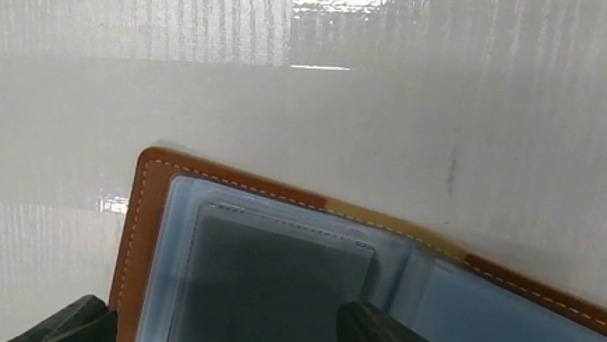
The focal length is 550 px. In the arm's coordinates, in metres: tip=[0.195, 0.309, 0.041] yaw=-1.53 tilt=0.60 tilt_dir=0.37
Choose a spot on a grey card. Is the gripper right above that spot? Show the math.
Grey card: pixel (258, 332)
Spot straight below the gripper: (241, 282)
Error right in the picture ≈ 0.006 m
Error up in the picture ≈ -0.016 m
Picture right, in the arm's axes = (cos(yaw), sin(yaw)) = (cos(-1.53), sin(-1.53)) = (0.041, -0.999)
Picture up, in the arm's axes = (-sin(yaw), cos(yaw)) = (0.999, 0.041)
Move = error right × picture right + error up × picture up = 0.006 × (0.041, -0.999) + (-0.016) × (0.999, 0.041) = (-0.016, -0.007) m
Goal = tip + move = (0.195, 0.309) + (-0.016, -0.007) = (0.179, 0.302) m
Distance to move = √((-0.016)² + (-0.007)²) = 0.017 m
Lined up (within 0.02 m)? 0.017 < 0.02, so yes
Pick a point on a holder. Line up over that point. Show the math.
Holder: pixel (516, 332)
Spot straight below the gripper: (241, 282)
Error right in the picture ≈ 0.077 m
Error up in the picture ≈ -0.002 m
Picture right, in the arm's axes = (cos(yaw), sin(yaw)) = (cos(-1.53), sin(-1.53)) = (0.041, -0.999)
Picture up, in the arm's axes = (-sin(yaw), cos(yaw)) = (0.999, 0.041)
Move = error right × picture right + error up × picture up = 0.077 × (0.041, -0.999) + (-0.002) × (0.999, 0.041) = (0.001, -0.077) m
Goal = tip + move = (0.195, 0.309) + (0.001, -0.077) = (0.196, 0.232) m
Distance to move = √(0.001² + (-0.077)²) = 0.077 m
Already lined up (within 0.02 m)? 0.077 ≥ 0.02, so no
